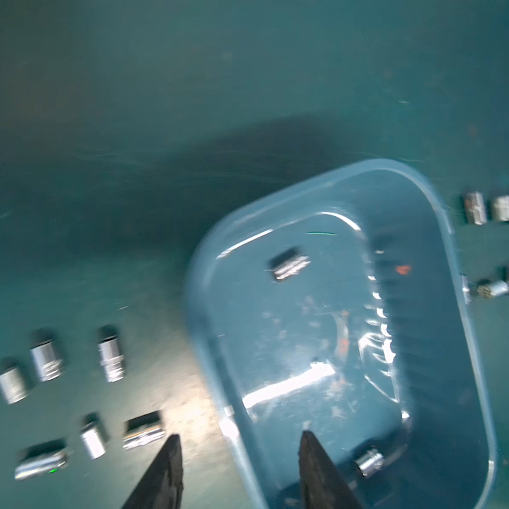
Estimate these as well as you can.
Question: Moving forward 100 millimeters along where it's aimed, does the hand stay short of the shiny socket seen at (x=43, y=352)? (yes/no)
Answer: no

Question: Determine the left-right offset of the shiny socket seen at (x=43, y=352) from the fingertips. A rough figure will do. Tell me briefly.
Answer: Best guess: 122 millimeters to the left.

